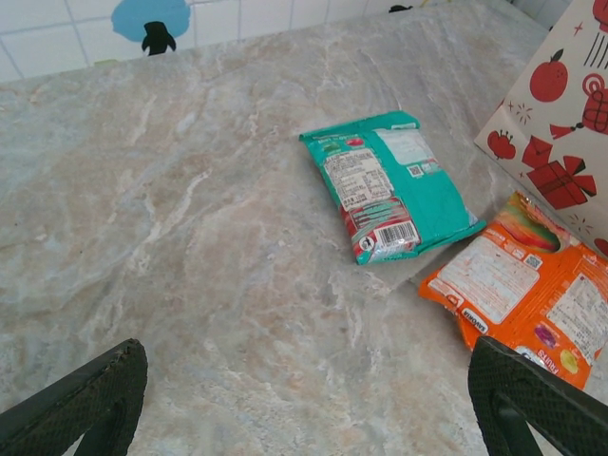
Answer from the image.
In the image, the sideways direction toward the teal packet at (402, 208) for the gripper is right.
To line up with the orange packet at (526, 285), the gripper should sidestep right.
In image terms, the vertical direction the teal packet at (402, 208) must move to reach the orange packet at (526, 285) is down.
